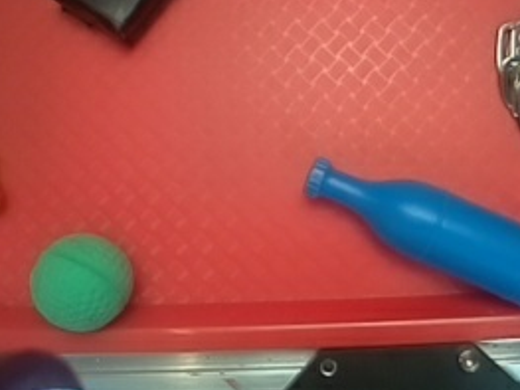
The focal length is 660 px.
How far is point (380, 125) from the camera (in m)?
0.298
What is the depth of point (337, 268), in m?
0.293
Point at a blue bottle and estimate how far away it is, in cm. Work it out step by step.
Position in the image: (433, 228)
Opposite edges: (420, 259), (448, 192)
Apparent span = √((448 − 420)² + (259 − 192)²) = 73 px
True span ≈ 3.1 cm
Distance from the camera = focal length × true span ÷ apparent span = 660 × 3.1 ÷ 73 = 28.0 cm
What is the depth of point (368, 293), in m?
0.292
